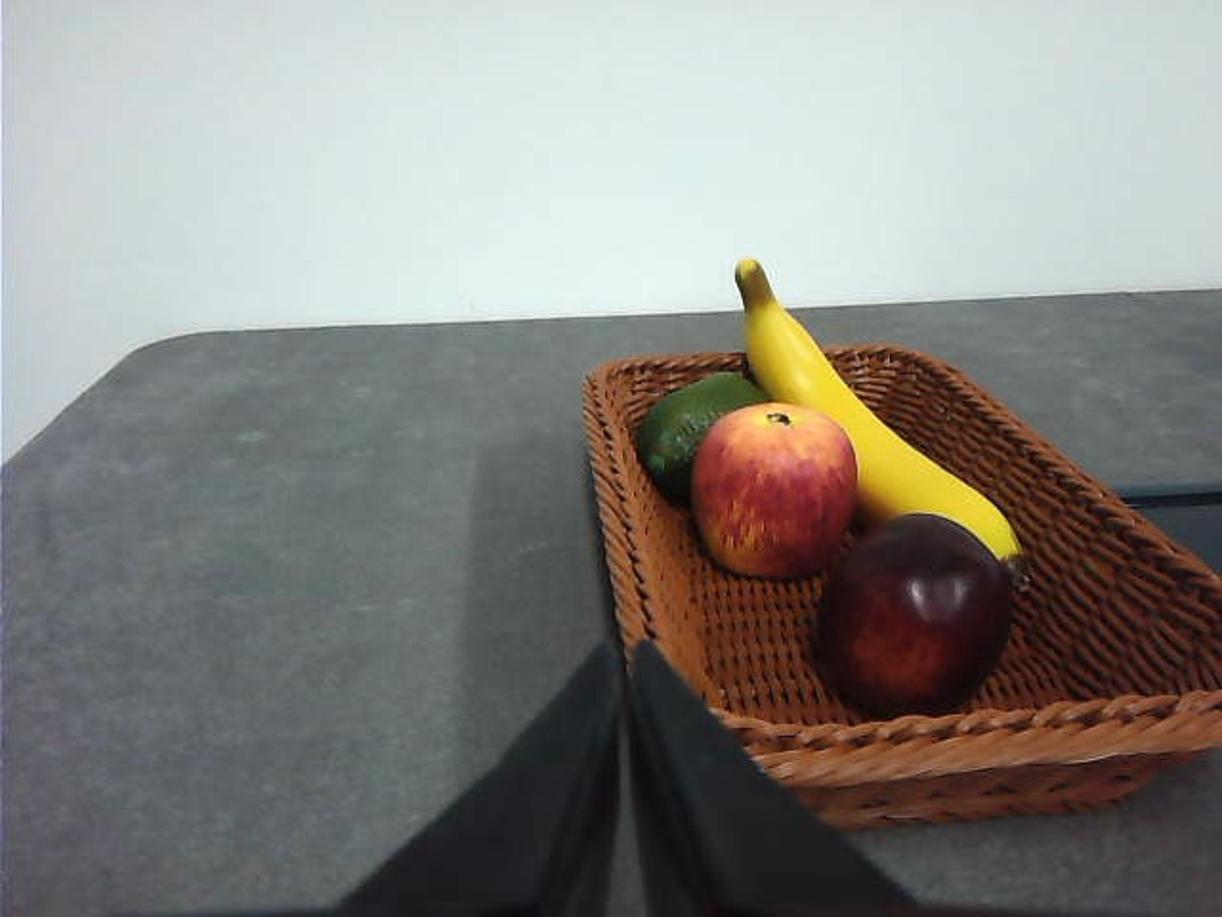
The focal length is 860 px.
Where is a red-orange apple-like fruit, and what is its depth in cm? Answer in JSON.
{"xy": [774, 469], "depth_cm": 34.1}
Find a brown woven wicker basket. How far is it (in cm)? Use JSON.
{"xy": [1127, 721], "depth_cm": 23.0}
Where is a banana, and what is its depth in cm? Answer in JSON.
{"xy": [902, 482], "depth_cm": 37.0}
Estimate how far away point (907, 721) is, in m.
0.225
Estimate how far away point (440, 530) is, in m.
0.433
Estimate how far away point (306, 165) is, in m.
0.657
